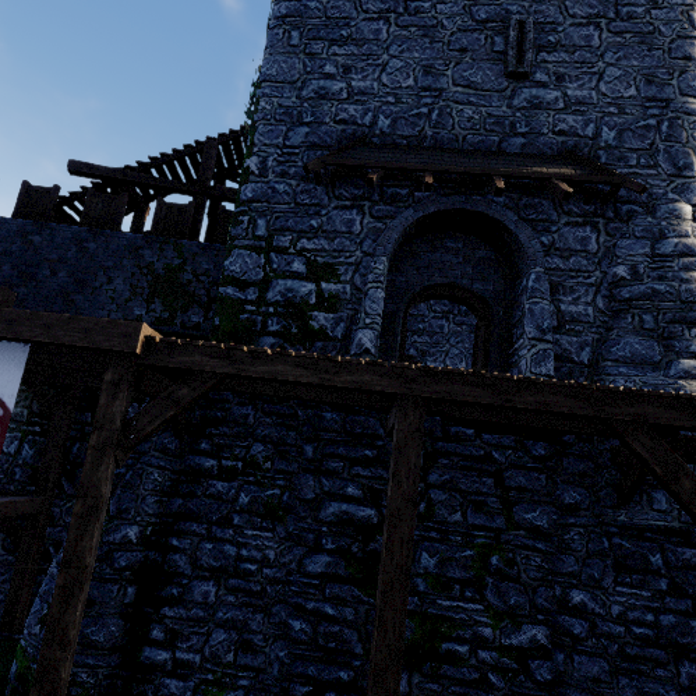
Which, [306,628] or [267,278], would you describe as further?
[267,278]

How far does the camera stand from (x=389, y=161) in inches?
375

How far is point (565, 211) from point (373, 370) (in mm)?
6383

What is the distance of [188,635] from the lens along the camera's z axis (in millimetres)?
6540

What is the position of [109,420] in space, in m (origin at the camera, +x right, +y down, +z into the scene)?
(-3.20, 0.98, 5.74)

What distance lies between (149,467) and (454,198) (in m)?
7.98

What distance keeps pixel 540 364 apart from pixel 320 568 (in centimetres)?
542

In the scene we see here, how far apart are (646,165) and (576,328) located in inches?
154

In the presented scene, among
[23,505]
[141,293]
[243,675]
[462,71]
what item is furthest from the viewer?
[141,293]

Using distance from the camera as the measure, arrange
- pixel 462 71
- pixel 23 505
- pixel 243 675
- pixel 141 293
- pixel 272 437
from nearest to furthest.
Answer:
1. pixel 243 675
2. pixel 272 437
3. pixel 23 505
4. pixel 462 71
5. pixel 141 293

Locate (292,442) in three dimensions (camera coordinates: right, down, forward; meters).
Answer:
(-1.04, 1.76, 8.05)

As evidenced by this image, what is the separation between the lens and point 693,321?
8710 mm

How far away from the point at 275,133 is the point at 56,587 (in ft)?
31.7

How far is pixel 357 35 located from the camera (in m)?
11.2

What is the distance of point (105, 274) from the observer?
11597 mm

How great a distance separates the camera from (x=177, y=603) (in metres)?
6.75

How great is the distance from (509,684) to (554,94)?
37.6 feet

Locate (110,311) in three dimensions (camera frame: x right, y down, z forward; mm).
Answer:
(-6145, -913, 11319)

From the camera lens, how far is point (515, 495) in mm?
7686

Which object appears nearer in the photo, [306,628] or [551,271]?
[306,628]

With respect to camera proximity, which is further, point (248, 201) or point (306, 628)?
point (248, 201)

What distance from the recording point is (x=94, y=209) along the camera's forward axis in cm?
1314

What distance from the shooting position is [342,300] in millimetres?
9261
